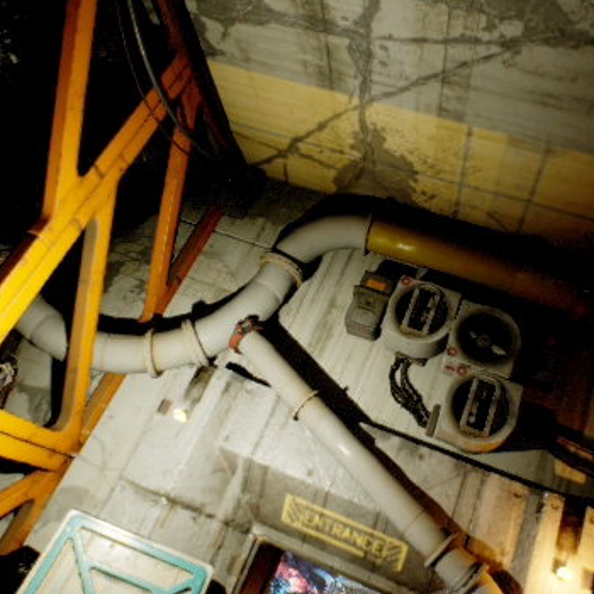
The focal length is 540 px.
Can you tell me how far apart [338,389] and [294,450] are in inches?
38.9

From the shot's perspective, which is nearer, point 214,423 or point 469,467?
point 469,467

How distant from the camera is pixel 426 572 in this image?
5.89 m

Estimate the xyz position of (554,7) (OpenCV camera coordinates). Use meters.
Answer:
(2.16, -2.42, 4.28)

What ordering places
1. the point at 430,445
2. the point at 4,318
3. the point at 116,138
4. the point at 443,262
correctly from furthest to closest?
the point at 443,262 > the point at 430,445 > the point at 116,138 > the point at 4,318

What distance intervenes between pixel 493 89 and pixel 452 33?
72 cm

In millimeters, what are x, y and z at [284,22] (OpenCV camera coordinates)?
(-102, -2908, 5783)

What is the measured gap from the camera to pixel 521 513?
5671mm

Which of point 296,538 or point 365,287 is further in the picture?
point 365,287

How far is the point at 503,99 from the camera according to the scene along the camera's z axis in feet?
17.4

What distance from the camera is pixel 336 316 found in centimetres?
740

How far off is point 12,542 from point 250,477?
2715 mm

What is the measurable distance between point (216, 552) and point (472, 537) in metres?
2.90

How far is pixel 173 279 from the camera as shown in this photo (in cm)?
787

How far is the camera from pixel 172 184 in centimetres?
716

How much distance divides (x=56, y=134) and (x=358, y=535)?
17.0 feet

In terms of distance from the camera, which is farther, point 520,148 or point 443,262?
point 443,262

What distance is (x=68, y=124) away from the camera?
5.34 meters

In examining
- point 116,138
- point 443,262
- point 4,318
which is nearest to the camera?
point 4,318

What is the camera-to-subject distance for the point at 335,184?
7.96 meters

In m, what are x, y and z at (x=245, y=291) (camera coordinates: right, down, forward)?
(-0.61, -0.08, 7.06)

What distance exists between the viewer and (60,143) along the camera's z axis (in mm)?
5378

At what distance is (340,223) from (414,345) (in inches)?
76.7
